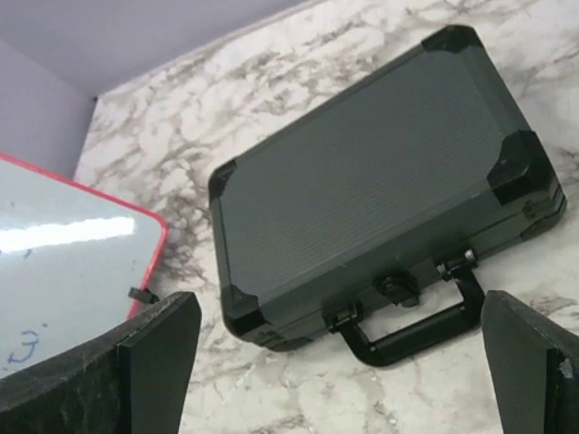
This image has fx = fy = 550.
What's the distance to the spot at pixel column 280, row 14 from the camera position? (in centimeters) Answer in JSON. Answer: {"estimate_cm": 86.9}
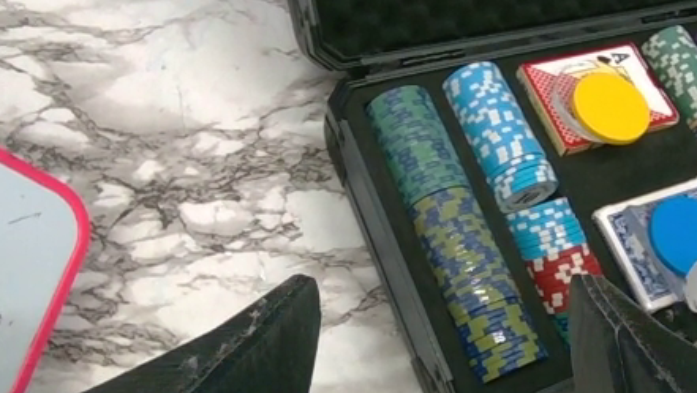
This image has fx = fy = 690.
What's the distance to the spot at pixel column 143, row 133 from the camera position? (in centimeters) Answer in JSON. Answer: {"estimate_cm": 43.6}
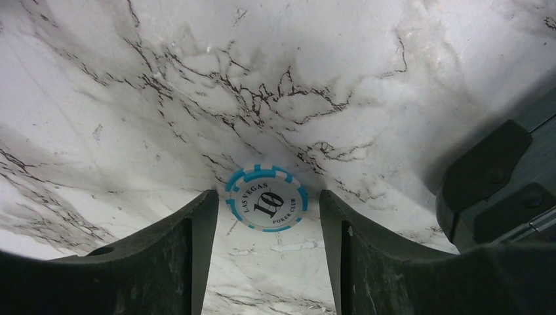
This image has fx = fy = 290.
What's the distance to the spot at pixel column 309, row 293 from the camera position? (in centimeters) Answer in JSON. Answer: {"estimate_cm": 19.8}
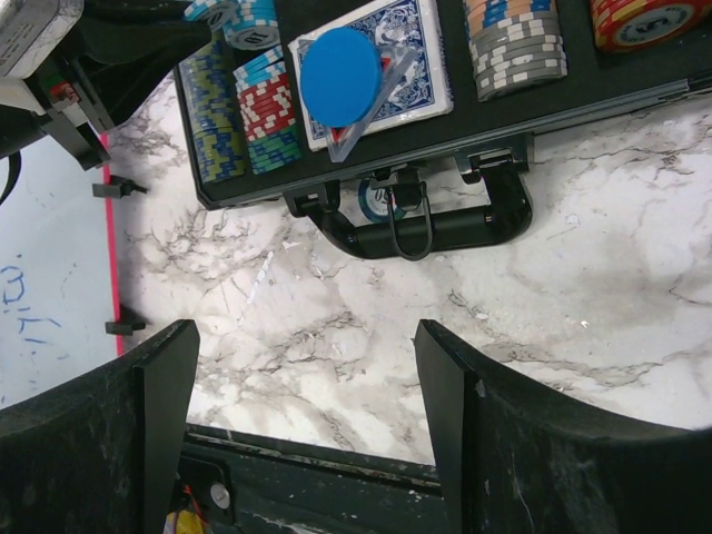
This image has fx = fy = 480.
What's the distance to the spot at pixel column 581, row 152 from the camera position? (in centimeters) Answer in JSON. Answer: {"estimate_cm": 26.7}
